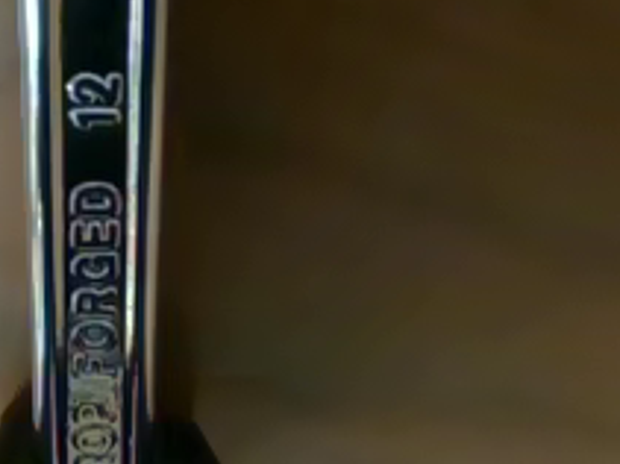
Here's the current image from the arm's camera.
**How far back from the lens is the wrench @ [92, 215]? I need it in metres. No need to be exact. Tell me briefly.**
Looking through the camera, the wrench @ [92, 215] is about 0.07 m away.

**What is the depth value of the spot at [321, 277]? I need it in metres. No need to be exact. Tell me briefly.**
The camera is separated from the spot at [321, 277] by 0.09 m.

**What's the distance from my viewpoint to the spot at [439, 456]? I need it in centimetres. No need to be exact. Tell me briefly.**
The depth of the spot at [439, 456] is 10 cm.

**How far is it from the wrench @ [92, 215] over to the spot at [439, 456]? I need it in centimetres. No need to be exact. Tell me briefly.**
The estimated distance from the spot at [439, 456] to the wrench @ [92, 215] is 5 cm.

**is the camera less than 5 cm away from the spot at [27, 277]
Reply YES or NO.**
NO.

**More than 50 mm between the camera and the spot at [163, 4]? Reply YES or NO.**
YES.

